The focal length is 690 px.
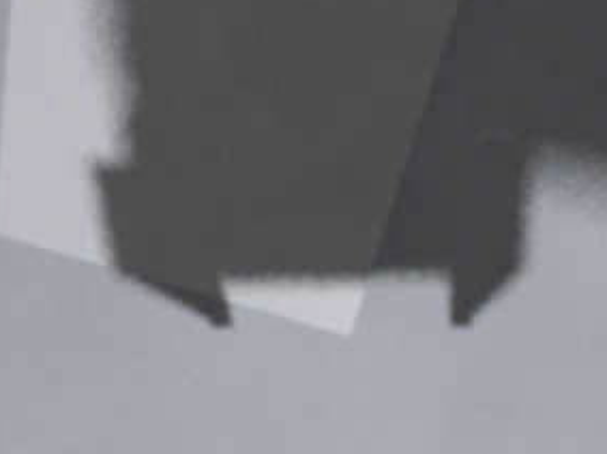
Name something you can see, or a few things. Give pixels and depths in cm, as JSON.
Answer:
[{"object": "tile", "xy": [215, 88], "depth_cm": 17.7}]

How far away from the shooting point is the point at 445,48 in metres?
0.17

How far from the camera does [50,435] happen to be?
0.22 metres

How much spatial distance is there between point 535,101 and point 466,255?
44 mm

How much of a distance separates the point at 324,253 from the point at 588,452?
10.3 centimetres

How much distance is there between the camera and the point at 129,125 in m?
0.18

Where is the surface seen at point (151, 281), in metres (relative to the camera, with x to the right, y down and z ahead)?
(-0.042, 0.016, 0.199)

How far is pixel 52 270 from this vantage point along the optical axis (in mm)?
202

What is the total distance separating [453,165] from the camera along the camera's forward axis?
178mm

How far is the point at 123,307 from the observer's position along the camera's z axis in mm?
203

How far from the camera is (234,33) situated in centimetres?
17.3

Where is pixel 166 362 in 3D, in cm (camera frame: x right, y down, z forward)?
(-4.0, 4.1, 20.7)

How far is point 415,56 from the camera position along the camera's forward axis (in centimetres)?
16.8
